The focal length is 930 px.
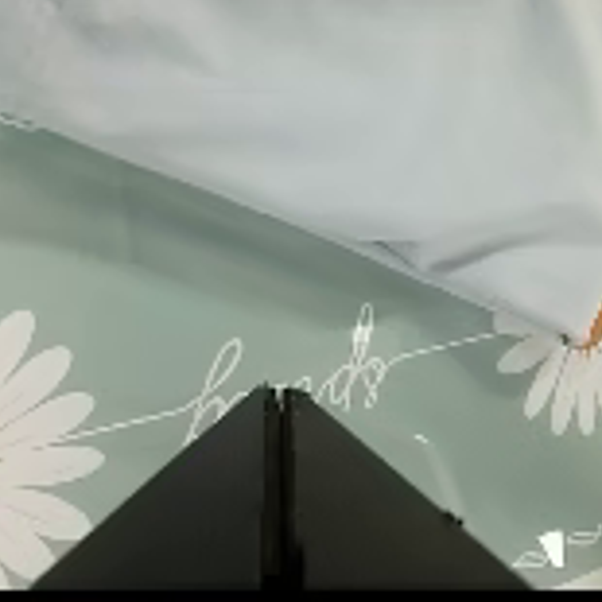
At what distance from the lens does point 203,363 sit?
14.13 inches

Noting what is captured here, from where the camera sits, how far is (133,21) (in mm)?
338

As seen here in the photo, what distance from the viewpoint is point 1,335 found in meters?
0.32

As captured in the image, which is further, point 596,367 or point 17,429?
point 596,367

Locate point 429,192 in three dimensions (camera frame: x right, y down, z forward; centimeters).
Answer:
(5.7, -4.8, 41.3)

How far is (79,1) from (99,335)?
0.12 m

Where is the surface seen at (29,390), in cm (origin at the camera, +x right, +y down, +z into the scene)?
(-9.4, 3.1, 32.4)

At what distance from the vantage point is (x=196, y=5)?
1.152ft

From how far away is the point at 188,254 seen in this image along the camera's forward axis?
0.35 metres

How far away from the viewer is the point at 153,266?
1.136ft

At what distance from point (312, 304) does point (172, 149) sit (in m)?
0.09

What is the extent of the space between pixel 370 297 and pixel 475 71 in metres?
0.12

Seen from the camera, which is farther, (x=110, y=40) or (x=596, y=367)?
(x=596, y=367)

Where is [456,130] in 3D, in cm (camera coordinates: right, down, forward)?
(7.0, -7.7, 42.0)

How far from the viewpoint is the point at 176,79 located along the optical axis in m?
0.35

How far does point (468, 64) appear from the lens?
0.42m

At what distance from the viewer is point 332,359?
1.281 feet

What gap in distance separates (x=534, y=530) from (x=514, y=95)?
0.692 ft

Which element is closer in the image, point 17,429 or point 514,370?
point 17,429

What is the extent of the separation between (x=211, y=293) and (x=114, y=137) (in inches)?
2.72

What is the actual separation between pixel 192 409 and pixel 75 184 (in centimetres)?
9.5
